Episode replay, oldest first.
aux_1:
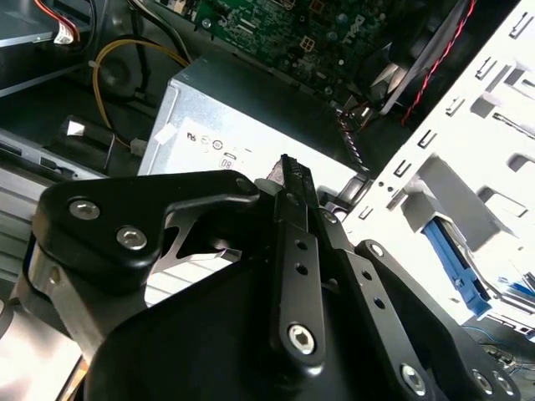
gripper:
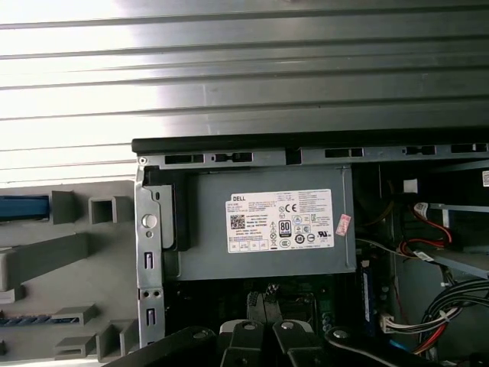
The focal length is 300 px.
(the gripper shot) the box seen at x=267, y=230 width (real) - 3.0 inches
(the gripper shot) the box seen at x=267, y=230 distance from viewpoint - 8.6 inches
